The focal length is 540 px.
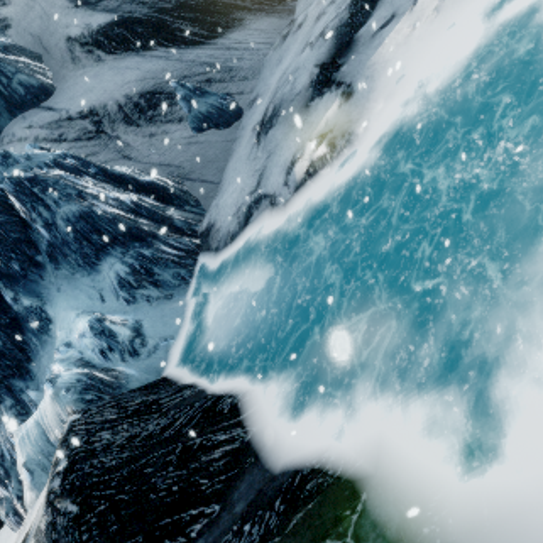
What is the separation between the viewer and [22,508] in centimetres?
1209

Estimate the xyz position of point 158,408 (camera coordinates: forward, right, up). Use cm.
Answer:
(815, -153, -188)

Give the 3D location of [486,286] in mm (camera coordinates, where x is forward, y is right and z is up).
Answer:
(4550, 1886, -124)

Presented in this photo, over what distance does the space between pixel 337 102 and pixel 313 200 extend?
85.3 inches

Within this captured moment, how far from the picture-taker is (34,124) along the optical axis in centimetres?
1934

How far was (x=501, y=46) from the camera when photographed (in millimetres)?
6173

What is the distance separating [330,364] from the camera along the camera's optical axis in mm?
6063

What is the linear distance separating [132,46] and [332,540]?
19.3 meters

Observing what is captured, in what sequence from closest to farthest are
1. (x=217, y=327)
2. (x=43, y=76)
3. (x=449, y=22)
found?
(x=449, y=22), (x=217, y=327), (x=43, y=76)

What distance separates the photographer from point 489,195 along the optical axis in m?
5.13

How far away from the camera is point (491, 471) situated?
352 cm

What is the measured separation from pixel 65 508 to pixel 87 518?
475 millimetres

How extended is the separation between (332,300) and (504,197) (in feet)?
8.73

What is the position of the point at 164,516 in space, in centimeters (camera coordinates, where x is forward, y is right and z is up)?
(581, -100, -239)

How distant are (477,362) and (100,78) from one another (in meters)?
18.5

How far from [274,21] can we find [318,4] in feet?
14.3

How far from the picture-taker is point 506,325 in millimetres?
4138

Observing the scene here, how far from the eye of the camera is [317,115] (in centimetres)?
1003

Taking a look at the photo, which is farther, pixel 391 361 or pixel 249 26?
pixel 249 26

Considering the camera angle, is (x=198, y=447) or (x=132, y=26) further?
(x=132, y=26)

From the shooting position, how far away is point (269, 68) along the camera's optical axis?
15.9 metres

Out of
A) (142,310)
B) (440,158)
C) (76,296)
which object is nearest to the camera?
(440,158)
